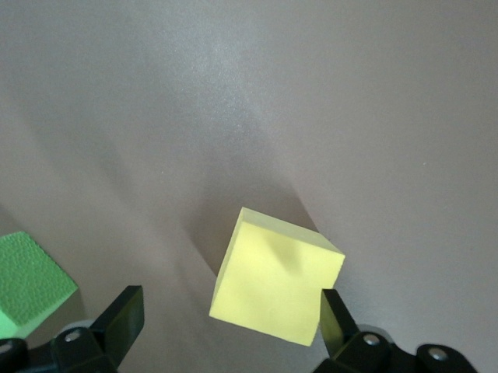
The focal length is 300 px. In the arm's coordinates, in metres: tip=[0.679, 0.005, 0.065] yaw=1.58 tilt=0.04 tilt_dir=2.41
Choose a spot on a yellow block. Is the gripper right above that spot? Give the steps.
Yellow block: pixel (276, 284)
Going straight down, the gripper lands at: (233, 296)
Error right in the image ≈ 0.026 m
Error up in the image ≈ 0.007 m
Image right, in the arm's axes = (cos(yaw), sin(yaw)) = (cos(1.58), sin(1.58)) = (-0.009, 1.000)
Image up, in the arm's axes = (-sin(yaw), cos(yaw)) = (-1.000, -0.009)
Move = error right · image right + error up · image up = 0.026 · (-0.009, 1.000) + 0.007 · (-1.000, -0.009) = (-0.007, 0.026) m
Goal = tip + move = (0.679, 0.005) + (-0.007, 0.026) = (0.672, 0.031) m
Length of the move = √((-0.007)² + 0.026²) = 0.027 m
Lined up (within 0.02 m)? 0.027 ≥ 0.02, so no
